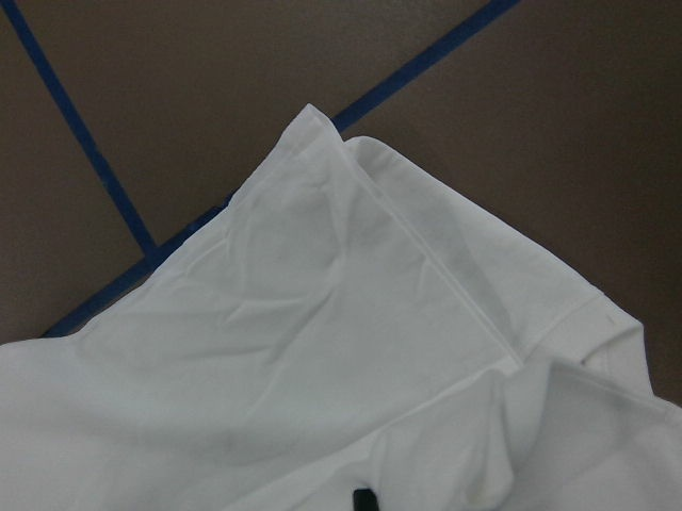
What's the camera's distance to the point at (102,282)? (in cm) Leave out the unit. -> 30.7
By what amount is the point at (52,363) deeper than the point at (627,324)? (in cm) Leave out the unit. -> 5.7
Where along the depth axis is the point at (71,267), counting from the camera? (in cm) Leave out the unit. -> 31.3
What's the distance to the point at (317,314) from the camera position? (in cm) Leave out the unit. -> 27.4
